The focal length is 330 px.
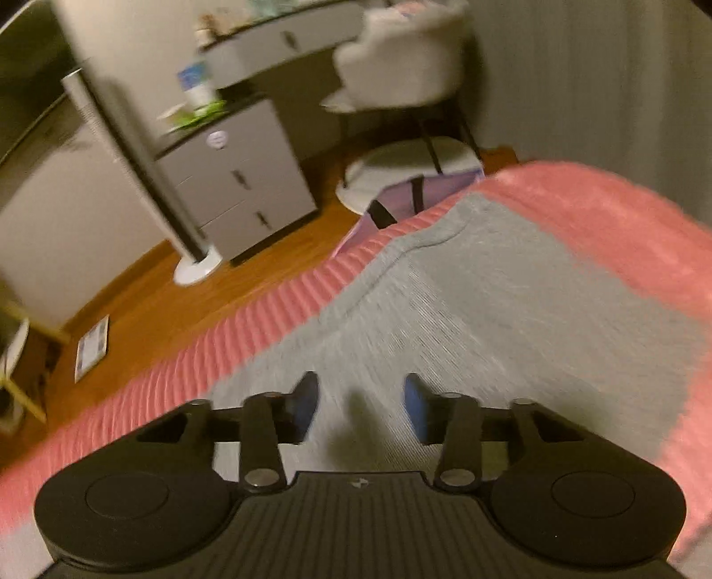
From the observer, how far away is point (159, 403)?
0.753 ft

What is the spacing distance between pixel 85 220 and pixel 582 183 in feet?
5.726

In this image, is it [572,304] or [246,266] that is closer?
[572,304]

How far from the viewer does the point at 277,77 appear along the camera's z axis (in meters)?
1.015

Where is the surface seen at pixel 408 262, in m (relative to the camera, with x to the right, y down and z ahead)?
(0.034, -0.029, 0.242)

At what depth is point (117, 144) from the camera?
850 mm

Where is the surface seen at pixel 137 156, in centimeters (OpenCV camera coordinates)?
(-84.7, -54.6, 95.3)

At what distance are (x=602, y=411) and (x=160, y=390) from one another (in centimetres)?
31.8

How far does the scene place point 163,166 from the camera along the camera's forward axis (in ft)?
2.817

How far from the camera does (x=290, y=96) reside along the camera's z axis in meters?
1.087

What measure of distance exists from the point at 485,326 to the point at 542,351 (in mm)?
39

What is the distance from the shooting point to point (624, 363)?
0.475 ft

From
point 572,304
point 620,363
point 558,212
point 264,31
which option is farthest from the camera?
point 264,31

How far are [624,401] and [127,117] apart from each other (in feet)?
5.141

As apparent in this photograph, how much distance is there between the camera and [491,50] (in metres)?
0.827

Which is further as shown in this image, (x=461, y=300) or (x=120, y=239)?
(x=120, y=239)

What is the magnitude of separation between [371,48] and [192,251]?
105.0 cm

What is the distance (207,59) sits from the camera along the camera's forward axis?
773mm

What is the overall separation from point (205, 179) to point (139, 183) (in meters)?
0.324

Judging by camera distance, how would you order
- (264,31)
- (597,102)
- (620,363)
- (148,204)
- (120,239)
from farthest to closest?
(120,239) > (148,204) > (264,31) > (597,102) > (620,363)

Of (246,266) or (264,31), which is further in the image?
(246,266)

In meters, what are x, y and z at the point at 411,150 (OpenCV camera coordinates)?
(0.192, -0.591, 1.203)

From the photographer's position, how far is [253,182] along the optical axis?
3.412ft
